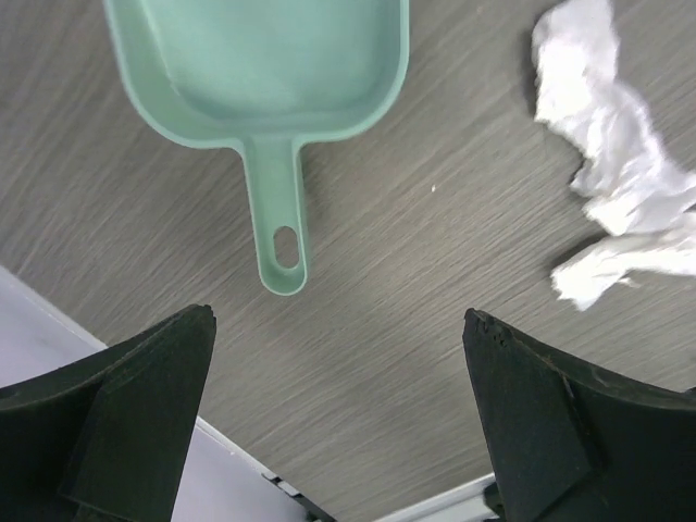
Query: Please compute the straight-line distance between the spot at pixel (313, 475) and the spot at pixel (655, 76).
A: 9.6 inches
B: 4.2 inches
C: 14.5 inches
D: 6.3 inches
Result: C
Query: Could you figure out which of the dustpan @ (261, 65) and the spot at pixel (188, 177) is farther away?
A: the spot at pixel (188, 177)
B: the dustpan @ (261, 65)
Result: A
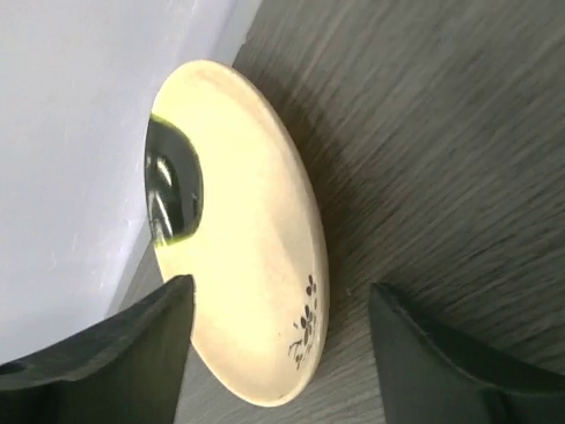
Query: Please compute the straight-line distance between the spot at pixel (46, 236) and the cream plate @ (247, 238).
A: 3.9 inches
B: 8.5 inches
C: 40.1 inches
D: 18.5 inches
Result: B
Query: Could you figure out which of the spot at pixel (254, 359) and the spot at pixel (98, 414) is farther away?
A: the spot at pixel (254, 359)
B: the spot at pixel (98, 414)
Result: A
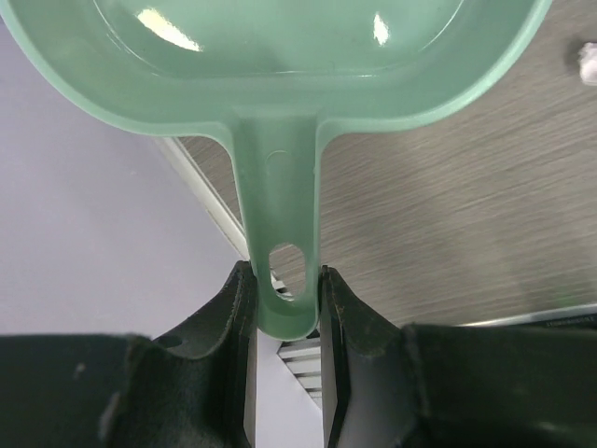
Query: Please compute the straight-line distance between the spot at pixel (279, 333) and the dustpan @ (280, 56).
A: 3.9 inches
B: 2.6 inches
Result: A
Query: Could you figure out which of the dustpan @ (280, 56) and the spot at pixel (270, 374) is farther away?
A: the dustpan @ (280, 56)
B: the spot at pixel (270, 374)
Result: B
